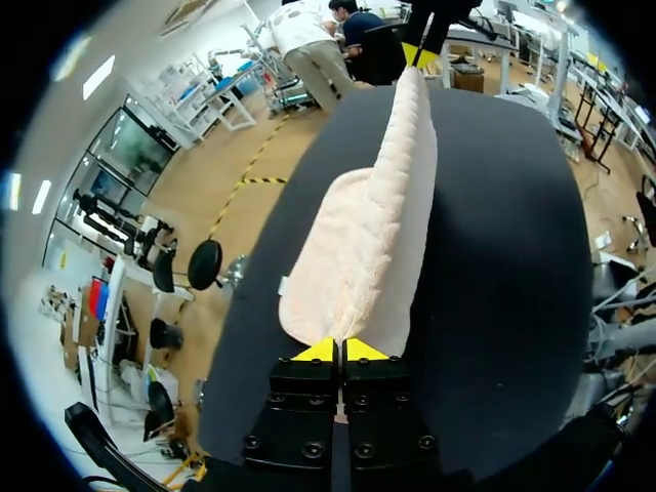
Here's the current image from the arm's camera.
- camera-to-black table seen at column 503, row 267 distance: 0.262 m
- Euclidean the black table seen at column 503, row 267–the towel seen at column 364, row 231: 0.277 m
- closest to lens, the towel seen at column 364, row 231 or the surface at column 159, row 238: the towel seen at column 364, row 231
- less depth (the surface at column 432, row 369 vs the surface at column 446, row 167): the surface at column 432, row 369
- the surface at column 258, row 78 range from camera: 2.504 m
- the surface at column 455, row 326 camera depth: 0.260 m
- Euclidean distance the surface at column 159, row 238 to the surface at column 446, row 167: 2.941 m
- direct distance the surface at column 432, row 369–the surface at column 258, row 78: 4.024 m
